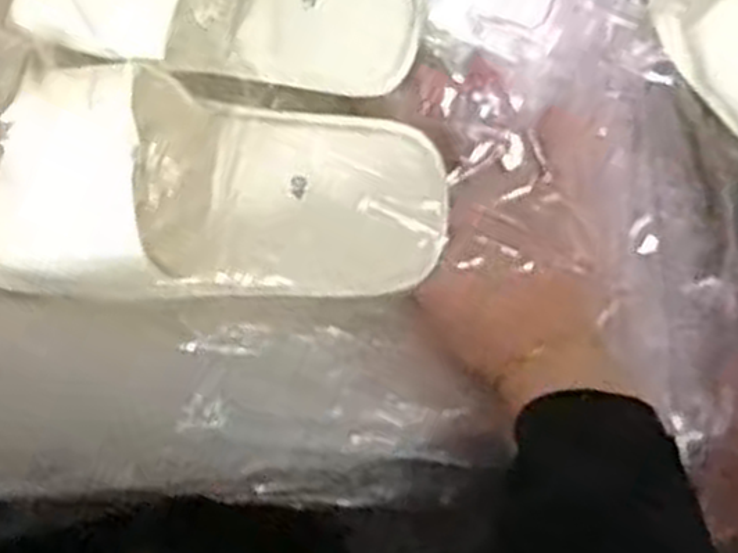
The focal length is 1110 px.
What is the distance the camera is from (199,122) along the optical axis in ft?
1.664

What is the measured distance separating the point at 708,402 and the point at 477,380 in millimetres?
115

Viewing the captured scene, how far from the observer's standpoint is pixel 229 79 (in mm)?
516

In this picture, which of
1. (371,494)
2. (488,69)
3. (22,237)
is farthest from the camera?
(488,69)

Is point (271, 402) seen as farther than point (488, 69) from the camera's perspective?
No

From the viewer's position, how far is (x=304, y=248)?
50.6 cm

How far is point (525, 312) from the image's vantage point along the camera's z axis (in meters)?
0.514

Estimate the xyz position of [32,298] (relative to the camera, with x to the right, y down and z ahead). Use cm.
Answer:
(-15.4, 1.1, 49.2)

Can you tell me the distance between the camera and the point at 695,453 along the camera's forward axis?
0.542m

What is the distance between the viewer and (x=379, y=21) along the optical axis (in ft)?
1.797

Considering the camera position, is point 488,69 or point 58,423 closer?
point 58,423

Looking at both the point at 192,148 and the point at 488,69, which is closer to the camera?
the point at 192,148

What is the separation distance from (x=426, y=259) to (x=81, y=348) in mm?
161

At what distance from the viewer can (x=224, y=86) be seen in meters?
0.515

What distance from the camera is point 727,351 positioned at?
1.823 ft

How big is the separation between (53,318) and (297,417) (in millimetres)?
120

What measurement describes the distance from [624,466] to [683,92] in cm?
19.8

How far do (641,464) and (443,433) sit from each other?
81mm

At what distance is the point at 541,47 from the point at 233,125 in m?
0.165

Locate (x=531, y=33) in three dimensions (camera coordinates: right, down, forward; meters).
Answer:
(0.079, -0.122, 0.570)

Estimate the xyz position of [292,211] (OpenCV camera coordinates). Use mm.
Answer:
(-36, -30, 509)

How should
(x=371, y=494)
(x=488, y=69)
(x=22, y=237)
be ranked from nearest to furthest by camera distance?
(x=22, y=237), (x=371, y=494), (x=488, y=69)

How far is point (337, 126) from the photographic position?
0.517 metres
